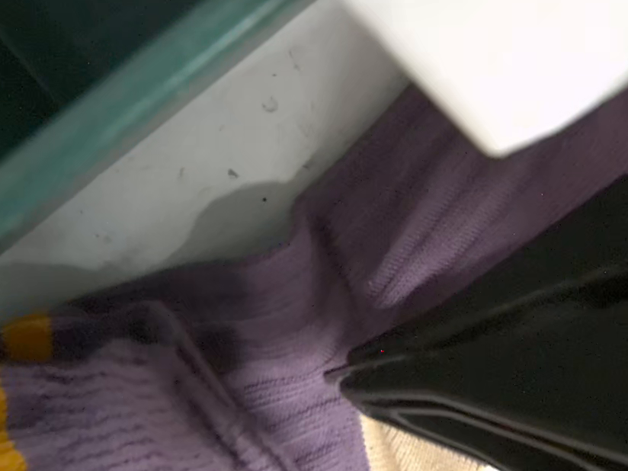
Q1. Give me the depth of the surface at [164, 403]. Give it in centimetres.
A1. 12.7 centimetres, roughly.

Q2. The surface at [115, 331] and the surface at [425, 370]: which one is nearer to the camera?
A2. The nearer one is the surface at [425, 370].

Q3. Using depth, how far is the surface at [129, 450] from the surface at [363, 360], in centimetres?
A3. The distance is about 5.6 centimetres.

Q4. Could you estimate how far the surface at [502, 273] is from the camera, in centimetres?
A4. Close to 9.5 centimetres.

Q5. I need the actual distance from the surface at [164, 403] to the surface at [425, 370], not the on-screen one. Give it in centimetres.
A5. It comes to 6.4 centimetres.

